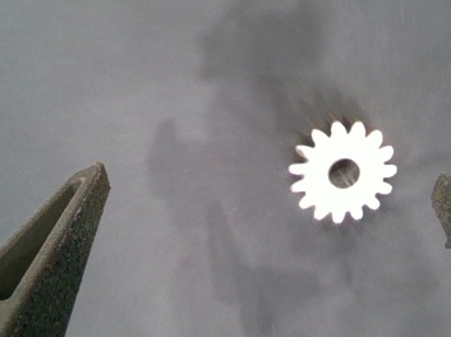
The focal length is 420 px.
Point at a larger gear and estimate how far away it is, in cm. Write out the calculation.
Location: (354, 146)
Edge pixels: (332, 122), (352, 216)
Size in the image = sqrt((352 - 332)**2 + (216 - 122)**2) = 96 px
Physical size ~ 4.6 cm
Distance from the camera = focal length * physical size / size in the image = 420 * 4.6 / 96 = 20.1 cm
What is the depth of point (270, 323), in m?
0.266
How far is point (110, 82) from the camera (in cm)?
21.3
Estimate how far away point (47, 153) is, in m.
0.227
